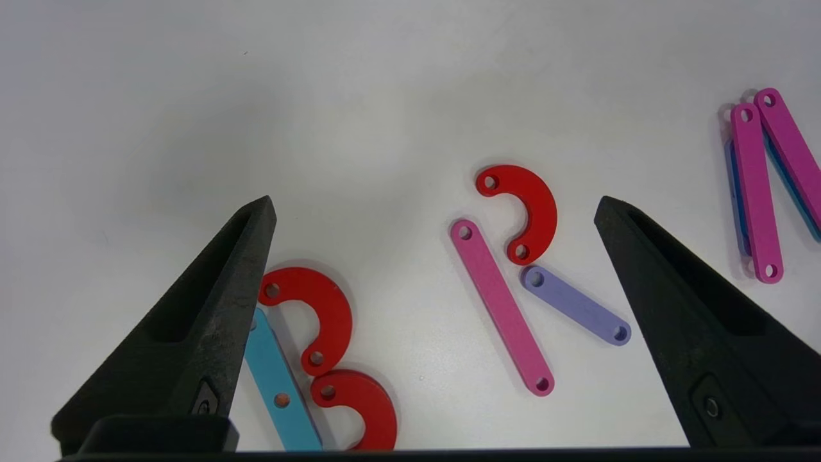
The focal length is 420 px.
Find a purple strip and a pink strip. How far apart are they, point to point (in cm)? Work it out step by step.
Purple strip: pixel (575, 304), depth ≈ 28.0 cm
Pink strip: pixel (502, 307), depth ≈ 27.4 cm
Gap across the image ≈ 5.1 cm
Depth gap = 28.0 − 27.4 = 0.6 cm
Total distance = √(gap across the image² + depth gap²) = √(5.1² + 0.6²) = 5.1 cm
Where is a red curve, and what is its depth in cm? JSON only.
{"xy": [529, 208], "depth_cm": 27.8}
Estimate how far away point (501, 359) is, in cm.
27.8
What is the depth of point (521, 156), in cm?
28.3
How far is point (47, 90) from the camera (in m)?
0.250
